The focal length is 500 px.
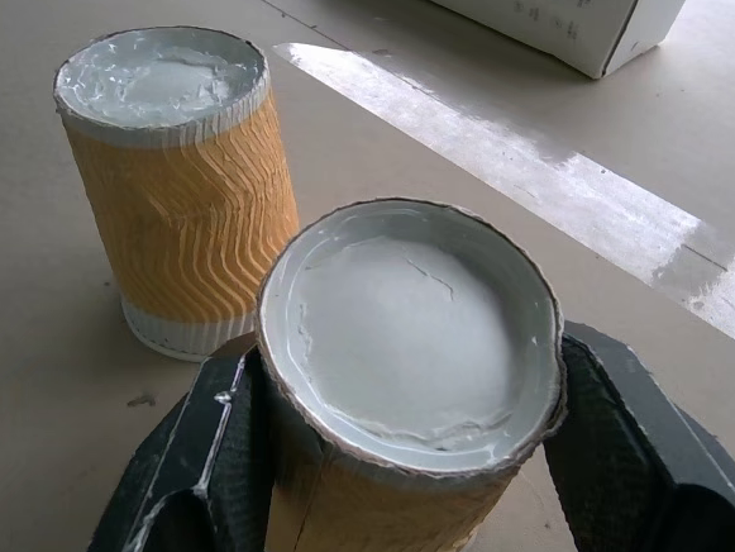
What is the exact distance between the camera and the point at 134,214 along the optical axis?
12.6cm

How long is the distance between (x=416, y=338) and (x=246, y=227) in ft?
0.230

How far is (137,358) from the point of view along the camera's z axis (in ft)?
0.510

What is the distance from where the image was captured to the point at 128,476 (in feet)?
0.205

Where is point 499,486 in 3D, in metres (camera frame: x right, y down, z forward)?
(0.020, 0.033, 0.077)

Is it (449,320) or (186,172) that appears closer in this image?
(449,320)

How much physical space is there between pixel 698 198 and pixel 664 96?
0.095 meters

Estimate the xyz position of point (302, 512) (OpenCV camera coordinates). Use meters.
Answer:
(-0.011, 0.041, 0.085)

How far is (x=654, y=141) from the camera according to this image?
10.42 inches

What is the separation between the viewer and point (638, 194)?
23.2 cm

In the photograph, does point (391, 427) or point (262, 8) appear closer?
point (391, 427)

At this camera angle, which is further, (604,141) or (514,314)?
(604,141)

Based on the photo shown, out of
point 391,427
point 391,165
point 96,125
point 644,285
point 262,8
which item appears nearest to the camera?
point 391,427

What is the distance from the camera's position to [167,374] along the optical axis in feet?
0.501

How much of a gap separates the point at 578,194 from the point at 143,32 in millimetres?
185

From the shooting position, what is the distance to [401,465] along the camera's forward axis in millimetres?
68

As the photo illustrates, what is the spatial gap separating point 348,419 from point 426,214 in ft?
0.140

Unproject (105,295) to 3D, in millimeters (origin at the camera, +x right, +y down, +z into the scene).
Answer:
(-91, 7, 170)

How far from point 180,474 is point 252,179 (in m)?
0.087

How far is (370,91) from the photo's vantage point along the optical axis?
10.83 inches

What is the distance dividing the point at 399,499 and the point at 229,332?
9.1 centimetres

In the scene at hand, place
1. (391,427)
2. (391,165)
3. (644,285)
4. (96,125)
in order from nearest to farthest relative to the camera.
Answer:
(391,427) < (96,125) < (644,285) < (391,165)

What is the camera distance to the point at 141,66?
0.431 feet
